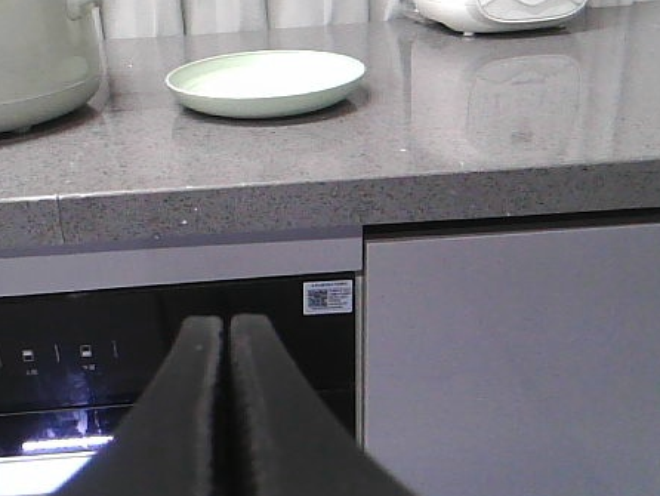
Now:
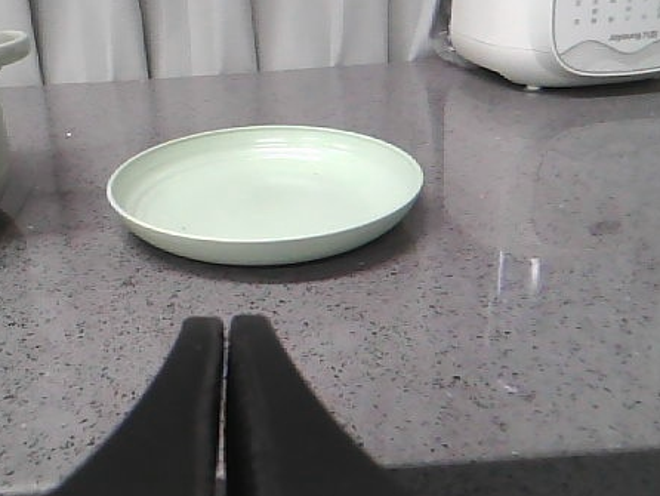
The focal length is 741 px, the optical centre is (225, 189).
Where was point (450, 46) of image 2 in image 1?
[414, 8]
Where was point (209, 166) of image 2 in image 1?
[230, 75]
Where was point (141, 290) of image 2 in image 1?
[189, 130]
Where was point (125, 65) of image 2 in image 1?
[166, 25]
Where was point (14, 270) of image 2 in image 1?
[111, 124]
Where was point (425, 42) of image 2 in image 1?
[396, 5]
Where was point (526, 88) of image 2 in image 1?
[463, 34]
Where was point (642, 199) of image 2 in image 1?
[509, 87]
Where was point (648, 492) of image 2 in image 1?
[456, 198]
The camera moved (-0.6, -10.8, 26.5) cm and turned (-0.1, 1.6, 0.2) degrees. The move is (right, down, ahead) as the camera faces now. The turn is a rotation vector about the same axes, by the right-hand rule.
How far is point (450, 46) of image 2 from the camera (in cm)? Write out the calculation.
Same point in image 1: (414, 8)
Lens distortion: small
Without the rotation = (414, 8) rotated by (0.1, -1.6, -0.2) degrees = (392, 7)
Disparity in x = 392 - 450 = -58 px
Pixels from centre = 392 - 225 = 167 px
Depth = (focal length * move right - pixels from centre * move ahead) / disparity = (741 * (-0.6) - 167 * 26.5) / (-58) = (-444.6 - 4425.5) / (-58) = -4870.1 / (-58) = 84.0 cm
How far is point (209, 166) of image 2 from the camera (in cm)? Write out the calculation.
Same point in image 1: (230, 75)
Lens distortion: small
Without the rotation = (230, 75) rotated by (0.1, -1.6, -0.2) degrees = (209, 74)
Disparity in y = 74 - 166 = -92 px
Pixels from centre = 74 - 189 = -115 px
Depth = (focal length * move down - pixels from centre * move ahead) / disparity = (741 * (-10.8) - (-115) * 26.5) / (-92) = (-8002.8 - (-3047.5)) / (-92) = -4955.3 / (-92) = 53.9 cm
